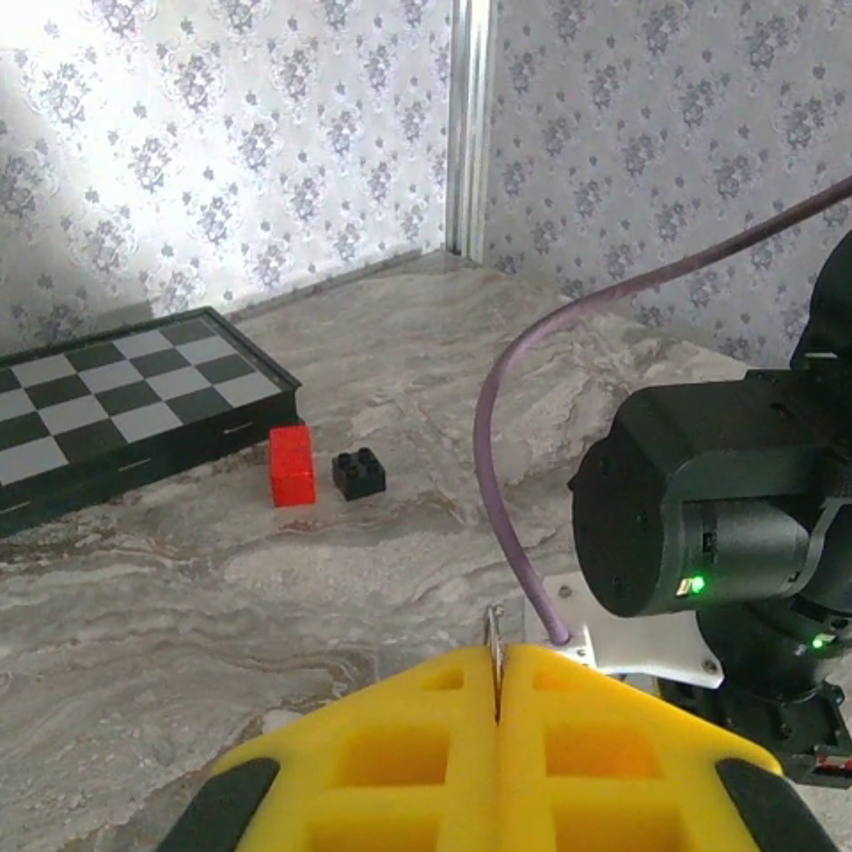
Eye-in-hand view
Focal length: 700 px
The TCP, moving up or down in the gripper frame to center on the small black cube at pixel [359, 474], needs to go 18.1 centimeters down.
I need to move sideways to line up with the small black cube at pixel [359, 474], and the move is 9.8 centimeters to the left.
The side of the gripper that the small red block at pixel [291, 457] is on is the left.
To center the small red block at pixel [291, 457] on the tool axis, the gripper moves 14.5 centimeters to the left and 16.6 centimeters down.
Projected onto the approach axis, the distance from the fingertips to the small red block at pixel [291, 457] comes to 37.7 centimeters.
